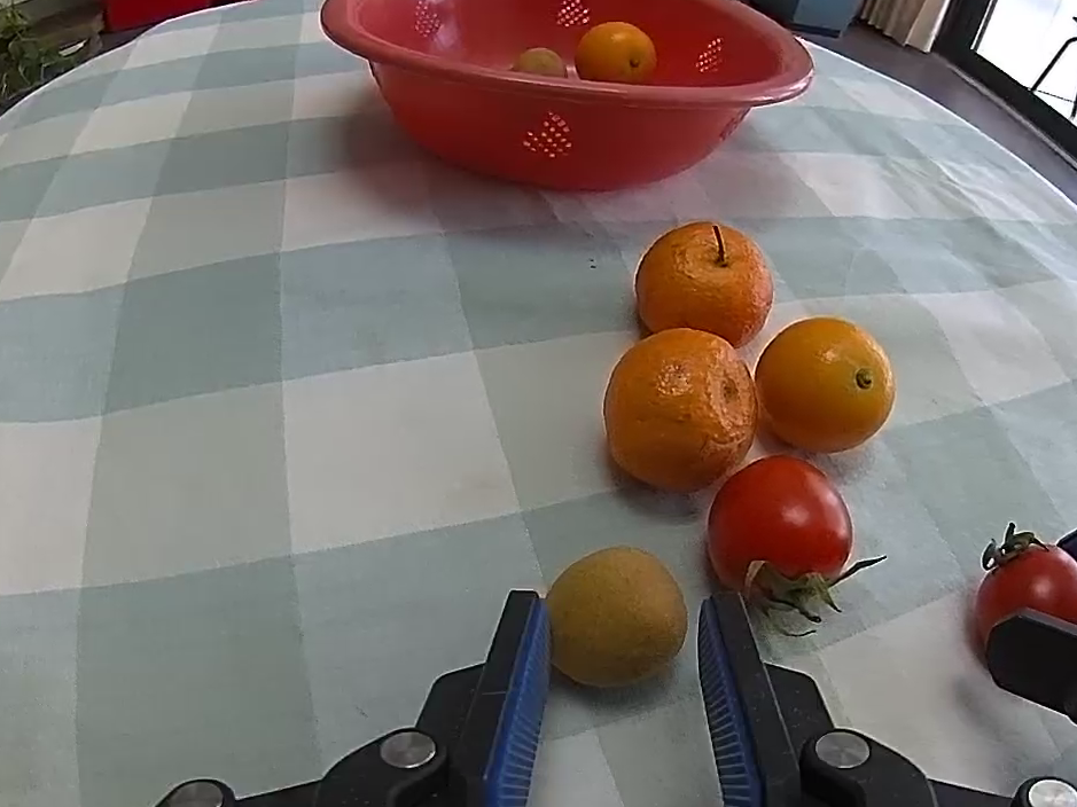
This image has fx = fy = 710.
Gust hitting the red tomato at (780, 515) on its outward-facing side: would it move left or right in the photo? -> left
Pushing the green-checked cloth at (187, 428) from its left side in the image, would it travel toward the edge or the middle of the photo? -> the middle
